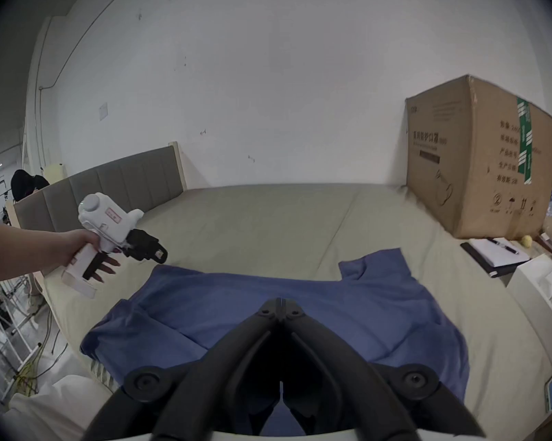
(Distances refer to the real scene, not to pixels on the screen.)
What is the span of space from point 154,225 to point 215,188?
567 millimetres

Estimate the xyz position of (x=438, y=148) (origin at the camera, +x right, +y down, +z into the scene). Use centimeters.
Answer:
(60.8, -27.0, 53.2)

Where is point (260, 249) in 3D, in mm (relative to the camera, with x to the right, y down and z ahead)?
(-43, 80, 521)

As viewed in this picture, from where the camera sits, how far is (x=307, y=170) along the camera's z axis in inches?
43.77

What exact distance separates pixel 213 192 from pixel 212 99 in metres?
0.616

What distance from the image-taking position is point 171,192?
1240 millimetres

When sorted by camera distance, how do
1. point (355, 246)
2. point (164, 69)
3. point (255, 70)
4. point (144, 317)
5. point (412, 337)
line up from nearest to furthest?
point (412, 337)
point (144, 317)
point (355, 246)
point (255, 70)
point (164, 69)

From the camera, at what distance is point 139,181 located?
3.216 ft

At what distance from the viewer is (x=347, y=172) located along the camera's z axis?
1.050 meters

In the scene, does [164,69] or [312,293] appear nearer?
[312,293]

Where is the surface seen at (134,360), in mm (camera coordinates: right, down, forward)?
(-244, 241, 217)

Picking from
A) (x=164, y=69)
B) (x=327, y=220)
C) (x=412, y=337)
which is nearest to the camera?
(x=412, y=337)

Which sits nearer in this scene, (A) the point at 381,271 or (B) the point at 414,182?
(A) the point at 381,271

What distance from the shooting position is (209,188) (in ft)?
4.251

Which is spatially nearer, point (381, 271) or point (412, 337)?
point (412, 337)

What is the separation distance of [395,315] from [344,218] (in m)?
0.410

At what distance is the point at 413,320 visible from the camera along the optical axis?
250 mm

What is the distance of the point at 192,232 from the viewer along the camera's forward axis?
0.671 meters

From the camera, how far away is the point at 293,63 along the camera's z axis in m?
0.856

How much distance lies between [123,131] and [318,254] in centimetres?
202.8

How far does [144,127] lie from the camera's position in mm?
1290

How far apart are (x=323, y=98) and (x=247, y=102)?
45.1 centimetres

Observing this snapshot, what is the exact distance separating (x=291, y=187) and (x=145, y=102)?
1419mm
